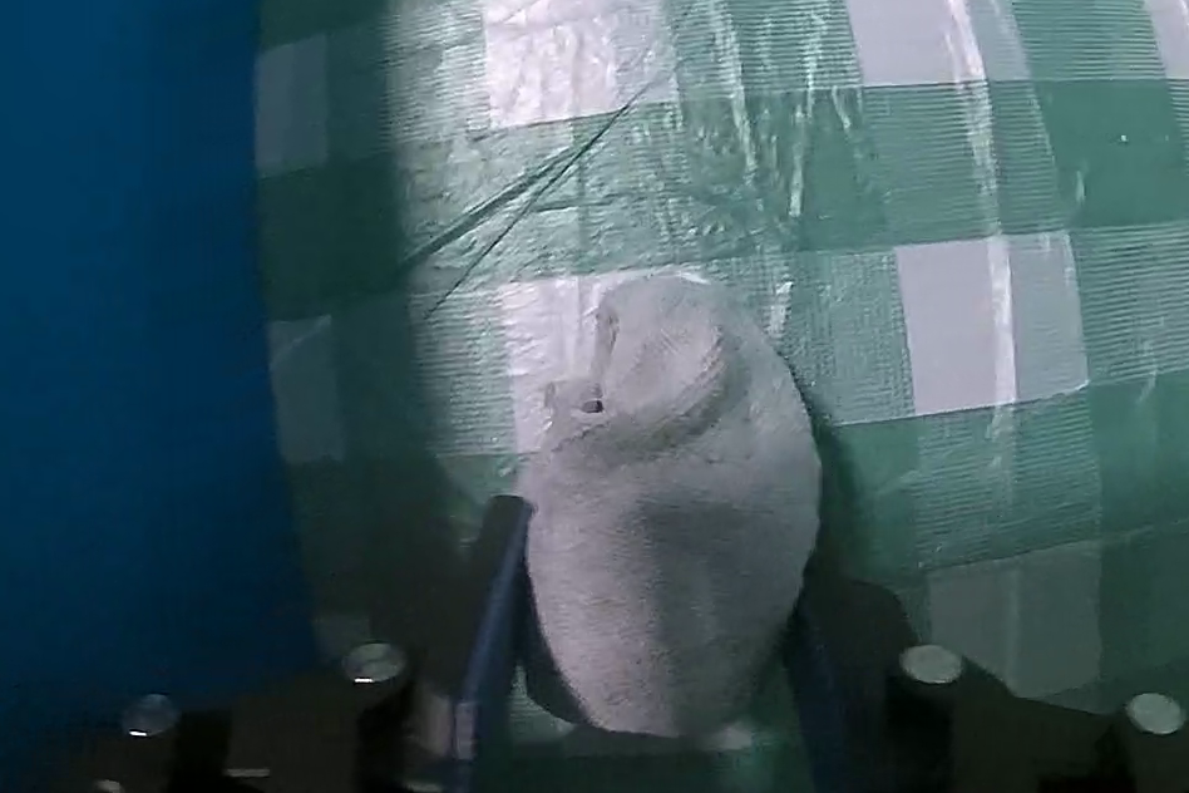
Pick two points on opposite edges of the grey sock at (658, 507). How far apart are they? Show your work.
Actual span ~ 4.0 cm
Opposite edges: (528, 468), (809, 553)
Span in pixels = sqrt((809 - 528)**2 + (553 - 468)**2) = 294 px
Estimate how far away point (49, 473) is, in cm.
7.4
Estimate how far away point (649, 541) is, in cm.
9.4
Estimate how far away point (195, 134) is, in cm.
12.2
